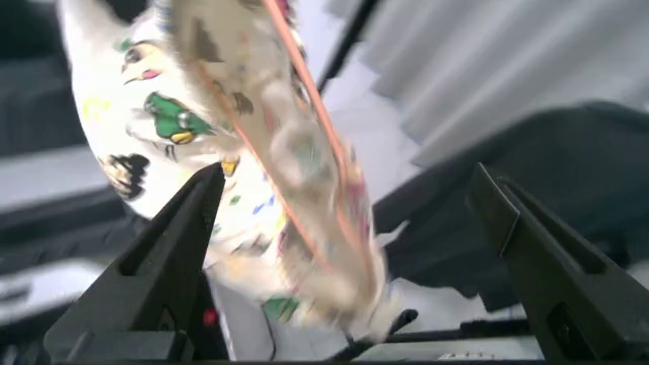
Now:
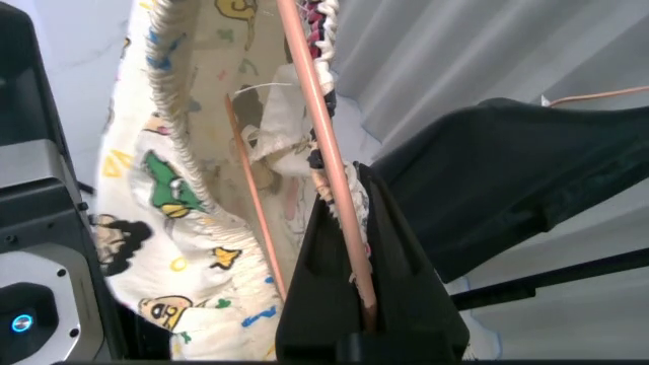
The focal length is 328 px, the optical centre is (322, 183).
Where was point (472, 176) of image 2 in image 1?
[547, 193]
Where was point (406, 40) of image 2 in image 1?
[454, 34]
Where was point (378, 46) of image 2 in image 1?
[424, 40]
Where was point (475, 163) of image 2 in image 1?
[553, 180]
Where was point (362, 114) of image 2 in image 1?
[402, 111]
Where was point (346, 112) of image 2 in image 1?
[385, 108]
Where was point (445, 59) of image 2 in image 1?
[498, 56]
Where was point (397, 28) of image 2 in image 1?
[445, 22]
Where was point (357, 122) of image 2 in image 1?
[396, 119]
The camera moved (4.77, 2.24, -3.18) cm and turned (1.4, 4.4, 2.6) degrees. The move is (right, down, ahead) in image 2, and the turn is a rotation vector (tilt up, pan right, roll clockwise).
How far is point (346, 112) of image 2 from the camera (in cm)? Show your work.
In image 1: (385, 108)
Lens distortion: small
With the camera's turn undone = (385, 108) rotated by (-1.4, -4.4, -2.6) degrees = (356, 115)
Shift in x = 356 − 346 = 10 px
Pixels from centre = 356 − 322 = 34 px
Depth = (focal length × move right − pixels from centre × move ahead) / shift = (328 × 4.77 − 34 × (-3.18)) / 10 = (1564.56 − (-108.12)) / 10 = 1672.68 / 10 = 167.3 cm
